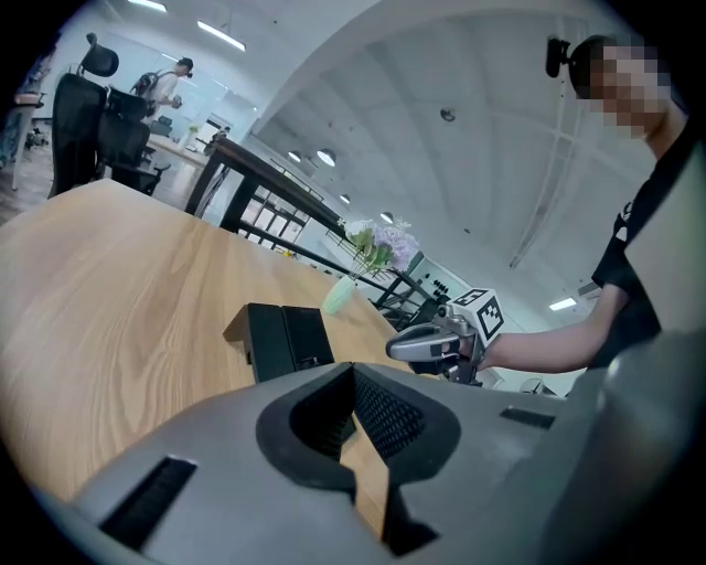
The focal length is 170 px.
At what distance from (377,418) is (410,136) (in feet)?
13.68

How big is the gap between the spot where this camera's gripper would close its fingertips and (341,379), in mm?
26

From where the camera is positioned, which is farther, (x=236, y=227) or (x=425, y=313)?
(x=425, y=313)

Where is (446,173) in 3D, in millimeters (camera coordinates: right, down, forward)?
(2124, -2464, 3067)

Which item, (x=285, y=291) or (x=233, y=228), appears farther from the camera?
(x=233, y=228)

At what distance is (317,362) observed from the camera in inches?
7.93

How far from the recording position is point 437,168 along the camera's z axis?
3.08 metres

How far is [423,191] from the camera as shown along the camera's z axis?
159.21 inches

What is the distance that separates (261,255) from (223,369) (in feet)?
1.39

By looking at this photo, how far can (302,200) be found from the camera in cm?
61.6

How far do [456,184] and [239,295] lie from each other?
4.50 meters

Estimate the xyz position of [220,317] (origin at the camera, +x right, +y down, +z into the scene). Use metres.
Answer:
(-0.214, 0.056, 0.227)

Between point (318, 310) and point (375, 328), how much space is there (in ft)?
1.42

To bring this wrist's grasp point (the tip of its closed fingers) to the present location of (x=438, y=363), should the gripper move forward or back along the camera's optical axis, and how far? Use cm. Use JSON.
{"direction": "forward", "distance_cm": 12.9}

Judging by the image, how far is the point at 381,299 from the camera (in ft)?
5.39

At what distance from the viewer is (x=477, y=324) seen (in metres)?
0.20

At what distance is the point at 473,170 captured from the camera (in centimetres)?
247.5

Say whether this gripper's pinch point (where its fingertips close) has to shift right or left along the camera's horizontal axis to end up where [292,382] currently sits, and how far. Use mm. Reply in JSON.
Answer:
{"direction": "left", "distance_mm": 37}

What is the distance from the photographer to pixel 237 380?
17.1 cm

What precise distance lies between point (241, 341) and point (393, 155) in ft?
15.40

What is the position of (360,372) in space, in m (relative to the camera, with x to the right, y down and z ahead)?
(0.005, 0.055, 0.095)

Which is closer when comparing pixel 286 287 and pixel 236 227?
pixel 286 287

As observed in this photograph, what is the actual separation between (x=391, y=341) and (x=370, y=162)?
519.4 cm

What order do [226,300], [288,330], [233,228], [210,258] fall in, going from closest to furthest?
[288,330] → [226,300] → [210,258] → [233,228]

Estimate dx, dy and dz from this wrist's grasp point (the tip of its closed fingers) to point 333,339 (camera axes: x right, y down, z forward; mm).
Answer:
(-52, 85, 287)

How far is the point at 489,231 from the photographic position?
11.790ft

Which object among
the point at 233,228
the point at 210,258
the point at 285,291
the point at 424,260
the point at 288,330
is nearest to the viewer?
the point at 288,330
